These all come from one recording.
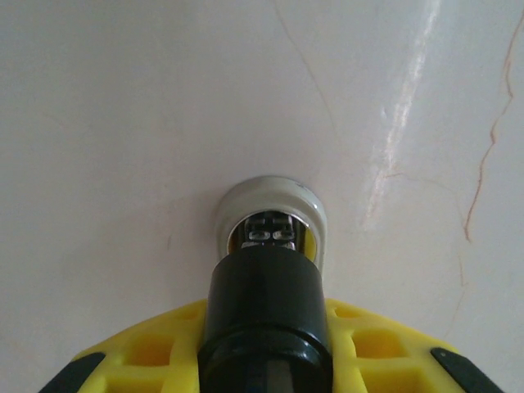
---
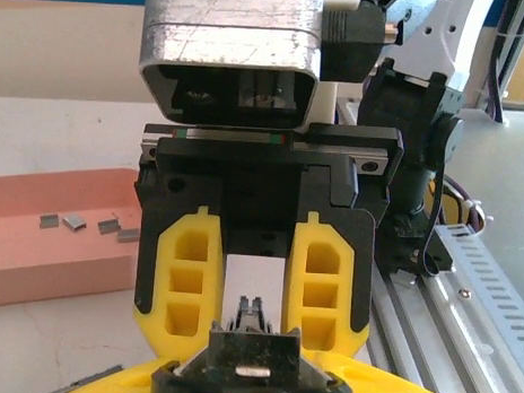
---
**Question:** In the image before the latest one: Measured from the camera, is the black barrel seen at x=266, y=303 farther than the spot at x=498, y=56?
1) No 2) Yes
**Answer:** 1

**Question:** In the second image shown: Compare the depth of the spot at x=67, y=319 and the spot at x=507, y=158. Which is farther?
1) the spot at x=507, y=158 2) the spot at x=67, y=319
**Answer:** 1

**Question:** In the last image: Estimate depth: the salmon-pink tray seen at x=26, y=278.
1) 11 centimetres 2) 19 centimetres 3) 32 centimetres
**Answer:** 3

